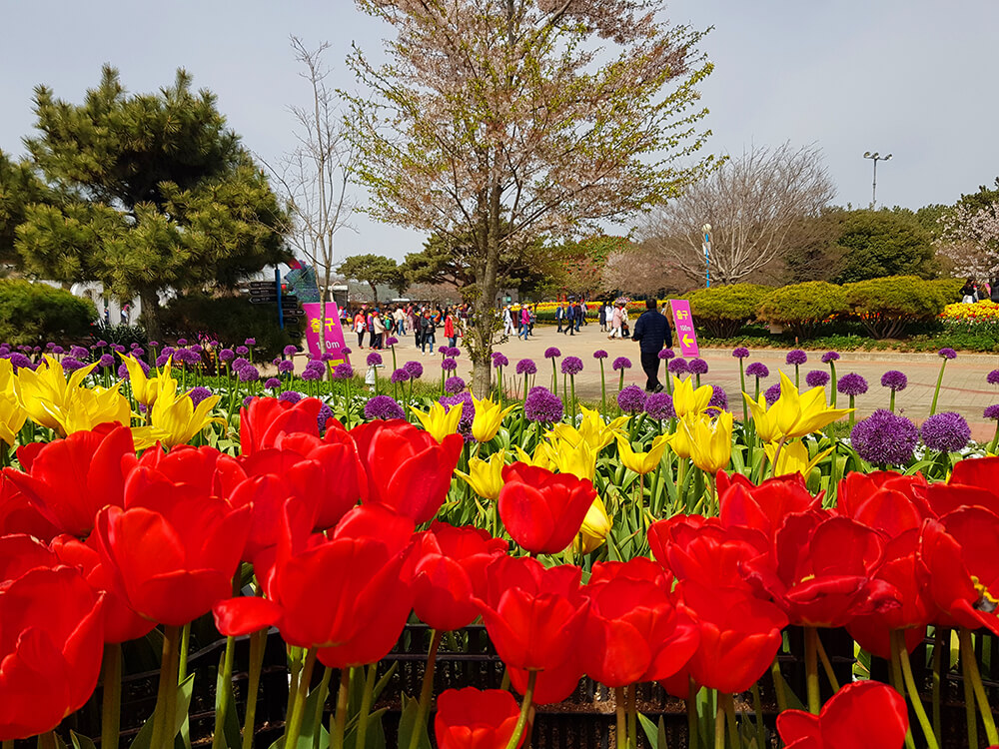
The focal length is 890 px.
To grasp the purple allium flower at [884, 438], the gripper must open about 0.11 m.
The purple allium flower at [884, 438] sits 1.37 m from the camera.
